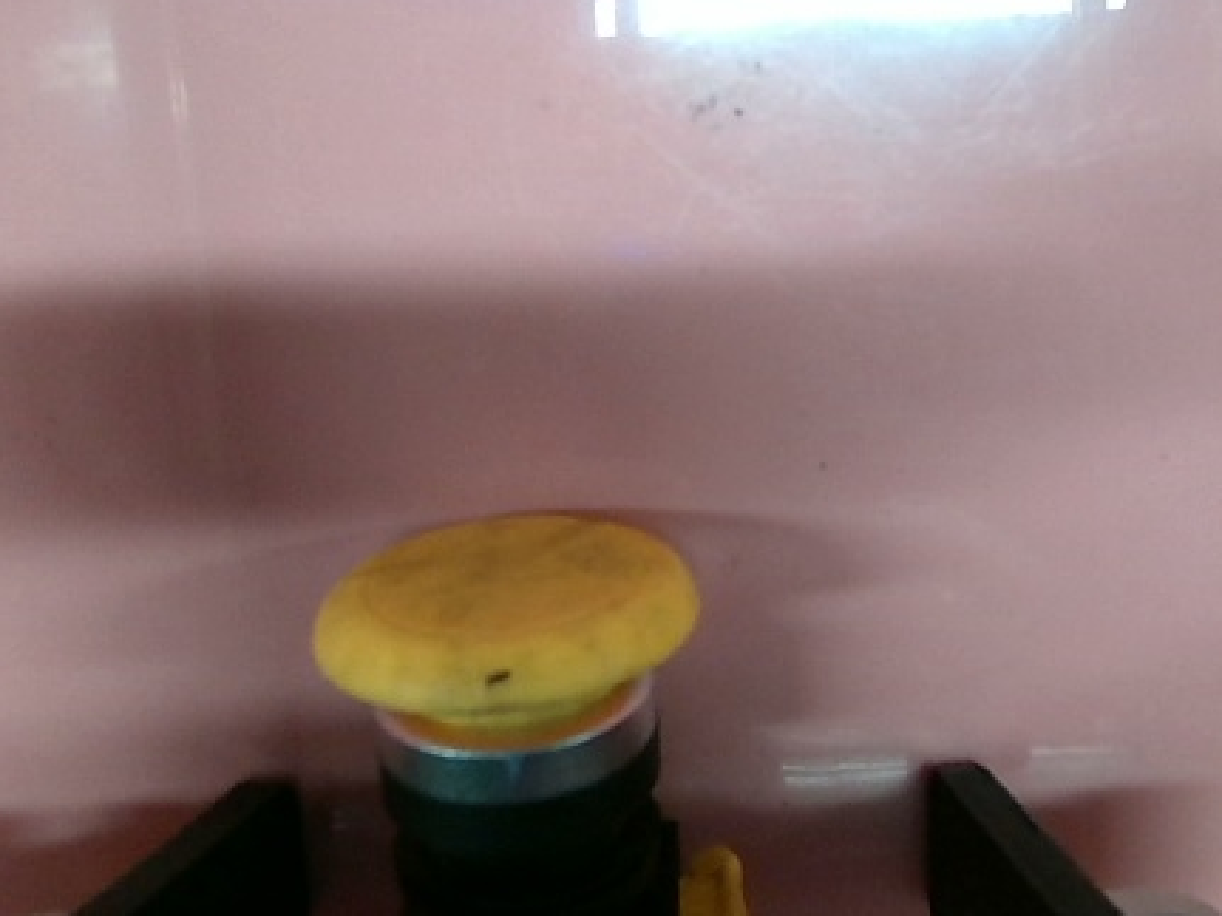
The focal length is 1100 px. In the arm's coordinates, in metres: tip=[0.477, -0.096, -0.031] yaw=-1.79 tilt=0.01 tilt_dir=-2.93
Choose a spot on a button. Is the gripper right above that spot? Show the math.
Button: pixel (517, 781)
Spot straight below the gripper: (626, 798)
Error right in the image ≈ -0.008 m
Error up in the image ≈ 0.027 m
Image right, in the arm's axes = (cos(yaw), sin(yaw)) = (cos(-1.79), sin(-1.79)) = (-0.217, -0.976)
Image up, in the arm's axes = (-sin(yaw), cos(yaw)) = (0.976, -0.217)
Move = error right × image right + error up × image up = -0.008 × (-0.217, -0.976) + 0.027 × (0.976, -0.217) = (0.028, 0.002) m
Goal = tip + move = (0.477, -0.096) + (0.028, 0.002) = (0.505, -0.094) m
Length of the move = √(0.028² + 0.002²) = 0.028 m
Lined up (within 0.02 m)? 0.028 ≥ 0.02, so no
